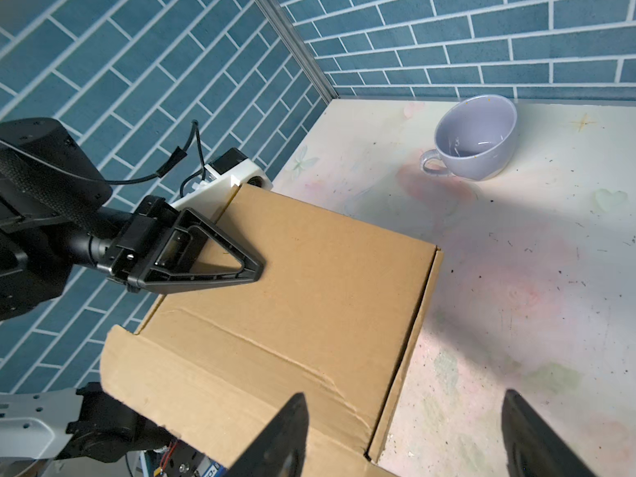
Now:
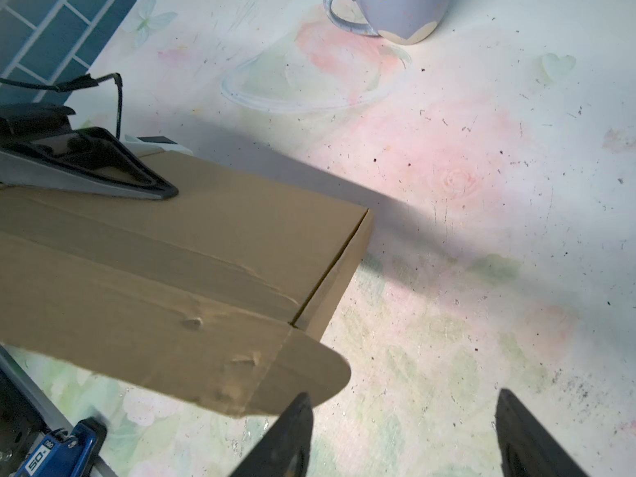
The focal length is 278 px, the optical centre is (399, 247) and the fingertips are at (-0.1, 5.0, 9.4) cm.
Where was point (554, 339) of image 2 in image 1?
[618, 455]
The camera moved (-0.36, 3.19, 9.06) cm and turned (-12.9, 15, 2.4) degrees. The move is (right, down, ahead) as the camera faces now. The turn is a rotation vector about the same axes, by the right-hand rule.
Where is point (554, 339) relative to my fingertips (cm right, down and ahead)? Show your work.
Same point in image 1: (618, 455)
Lens distortion: small
Without the rotation = (618, 455) rotated by (12.9, -15, -2.4) degrees = (507, 344)
Shift in x = 507 - 554 = -47 px
Pixels from centre = 507 - 399 = 108 px
Depth = (focal length × move right - pixels from centre × move ahead) / shift = (278 × (-0.36) - 108 × 9.06) / (-47) = (-100.08 - 978.48) / (-47) = -1078.56 / (-47) = 22.9 cm
Right of the camera ≈ 12.7 cm
Down from the camera ≈ 7.1 cm
From the fingertips = (right, down, depth) - fingertips = (12.7, 7.1, 22.9) - (-0.1, 5.0, 9.4) = (12.8, 2.1, 13.5) cm
Would closing now pinch that exact spot? no
